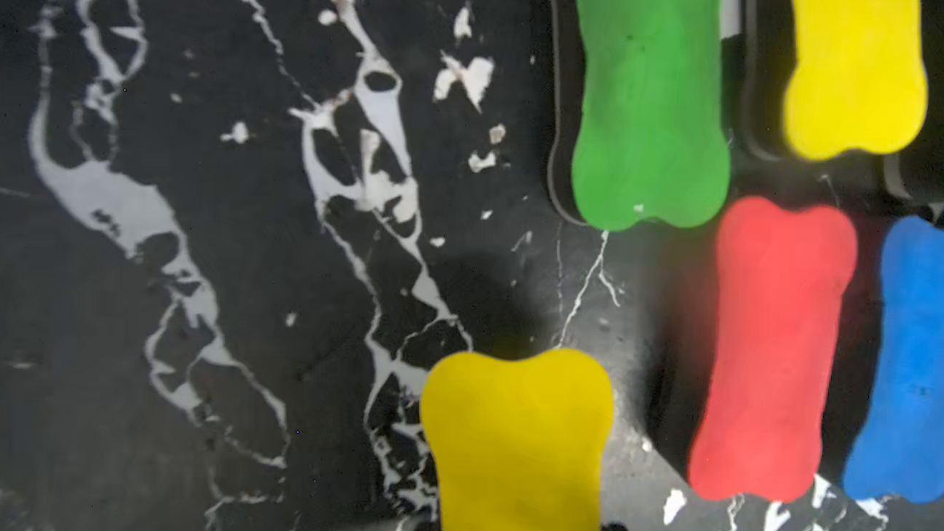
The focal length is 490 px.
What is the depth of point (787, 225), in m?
0.116
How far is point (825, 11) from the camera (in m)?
0.112
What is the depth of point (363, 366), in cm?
12.0
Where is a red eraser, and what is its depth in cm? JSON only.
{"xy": [784, 258], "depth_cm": 11.7}
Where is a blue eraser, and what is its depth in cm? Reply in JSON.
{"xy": [939, 270], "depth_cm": 12.3}
